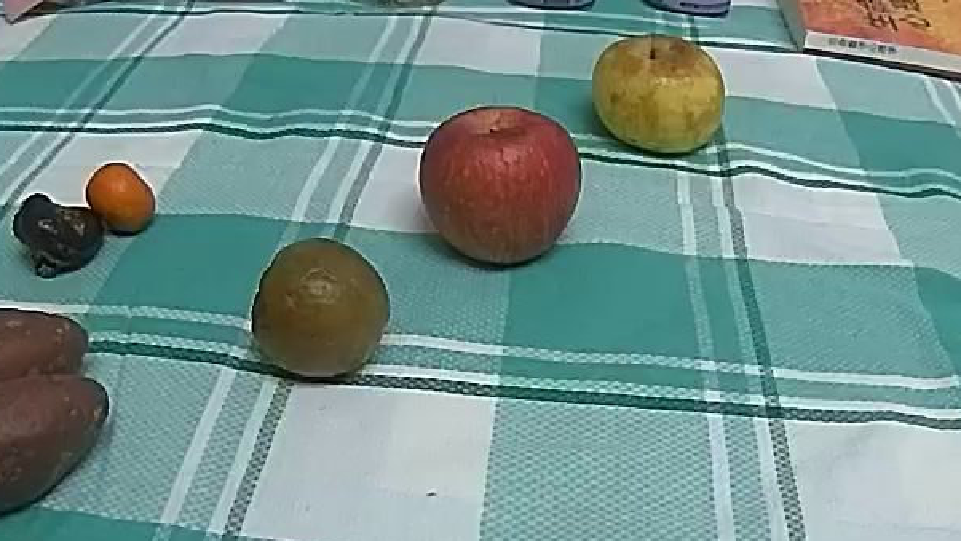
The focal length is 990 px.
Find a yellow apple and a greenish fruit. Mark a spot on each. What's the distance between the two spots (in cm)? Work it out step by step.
Yellow apple: at (658, 94), depth ~ 47.3 cm
Greenish fruit: at (320, 310), depth ~ 32.8 cm
Offset in the image plane ~ 17.2 cm
Depth offset = 47.3 - 32.8 = 14.5 cm
Total distance = sqrt(offset in the image plane**2 + depth offset**2) = sqrt(17.2**2 + 14.5**2) = 22.5 cm
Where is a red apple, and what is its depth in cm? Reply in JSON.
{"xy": [498, 182], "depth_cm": 38.2}
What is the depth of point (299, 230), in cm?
42.4
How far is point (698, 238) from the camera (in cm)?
44.0
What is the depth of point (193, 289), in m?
0.39
